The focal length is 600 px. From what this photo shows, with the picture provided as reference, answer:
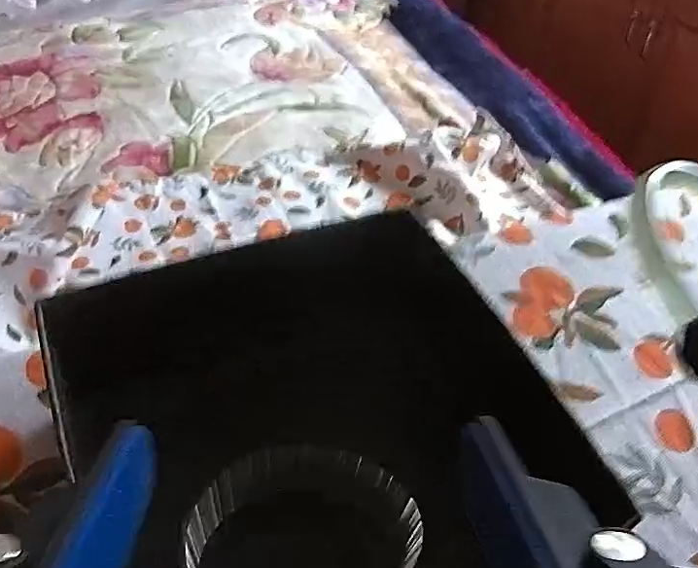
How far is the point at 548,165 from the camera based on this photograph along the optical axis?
2.727 ft

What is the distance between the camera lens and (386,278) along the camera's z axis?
20.7 cm

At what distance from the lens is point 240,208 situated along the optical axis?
0.683 m

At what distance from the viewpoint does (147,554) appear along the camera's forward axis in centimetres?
16.5

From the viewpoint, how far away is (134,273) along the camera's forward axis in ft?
0.543

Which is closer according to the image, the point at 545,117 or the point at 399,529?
the point at 399,529

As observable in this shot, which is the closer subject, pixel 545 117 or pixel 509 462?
pixel 509 462

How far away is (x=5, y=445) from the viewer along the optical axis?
0.180 metres

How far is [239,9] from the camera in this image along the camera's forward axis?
1.103 metres

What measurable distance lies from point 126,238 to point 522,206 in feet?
1.598

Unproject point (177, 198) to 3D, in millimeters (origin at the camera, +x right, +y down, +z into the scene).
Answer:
(-205, -102, 692)

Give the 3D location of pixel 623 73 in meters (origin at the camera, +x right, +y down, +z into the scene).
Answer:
(0.692, -0.518, 1.318)

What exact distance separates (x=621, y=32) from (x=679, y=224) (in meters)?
1.226

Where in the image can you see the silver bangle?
[303,555]

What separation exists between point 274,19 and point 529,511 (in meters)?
1.152

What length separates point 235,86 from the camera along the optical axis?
897 millimetres

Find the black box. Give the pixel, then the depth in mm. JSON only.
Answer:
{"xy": [309, 298], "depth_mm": 198}

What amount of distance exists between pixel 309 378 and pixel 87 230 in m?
0.484

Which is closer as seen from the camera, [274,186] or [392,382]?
[392,382]
